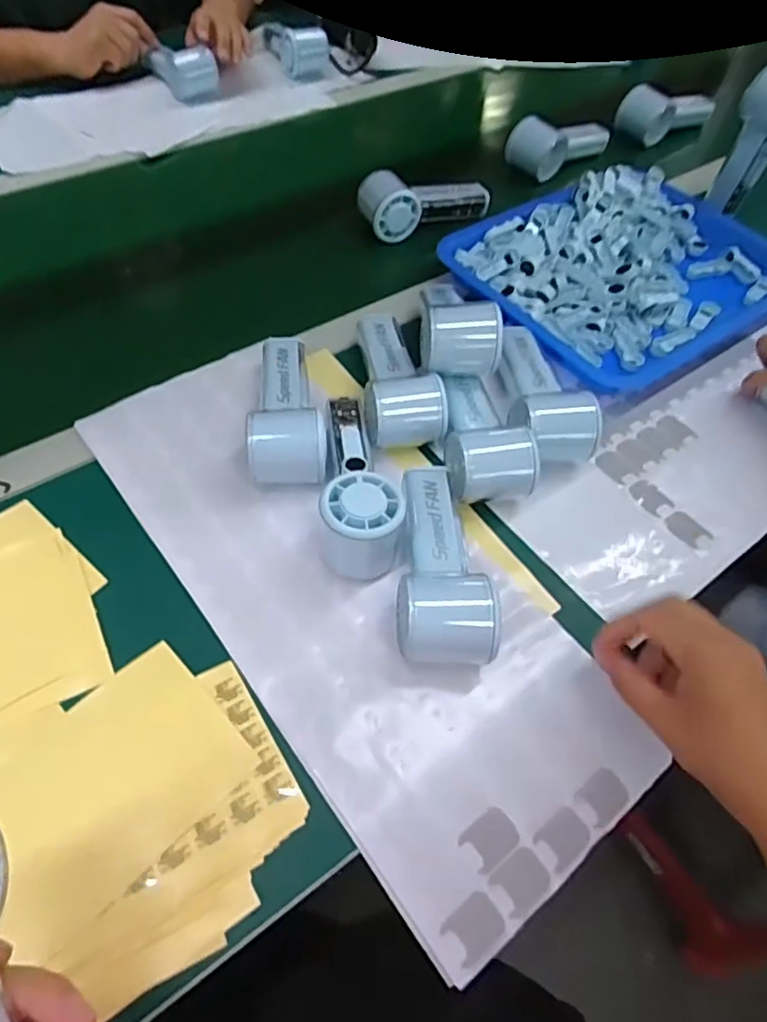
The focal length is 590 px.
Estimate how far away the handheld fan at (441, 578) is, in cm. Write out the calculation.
Opposite edges: (441, 467), (440, 666)
Physical span ≈ 13.9 cm
Apparent span = √((441 − 440)² + (666 − 467)²) = 199 px
Distance = focal length × physical span ÷ apparent span = 590 × 13.9 ÷ 199 = 41.2 cm
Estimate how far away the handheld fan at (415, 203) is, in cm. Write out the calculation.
Opposite edges: (357, 195), (486, 213)
Physical span ≈ 15.1 cm
Apparent span = √((486 − 357)² + (213 − 195)²) = 130 px
Distance = focal length × physical span ÷ apparent span = 590 × 15.1 ÷ 130 = 68.5 cm
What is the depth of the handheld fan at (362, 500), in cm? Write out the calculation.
Opposite edges: (356, 400), (356, 581)
Physical span ≈ 13.6 cm
Apparent span = 581 − 400 = 181 px
Distance = focal length × physical span ÷ apparent span = 590 × 13.6 ÷ 181 = 44.3 cm
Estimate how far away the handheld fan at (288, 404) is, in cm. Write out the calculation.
Opposite edges: (287, 337), (287, 486)
Physical span ≈ 12.1 cm
Apparent span = 486 − 337 = 149 px
Distance = focal length × physical span ÷ apparent span = 590 × 12.1 ÷ 149 = 47.9 cm
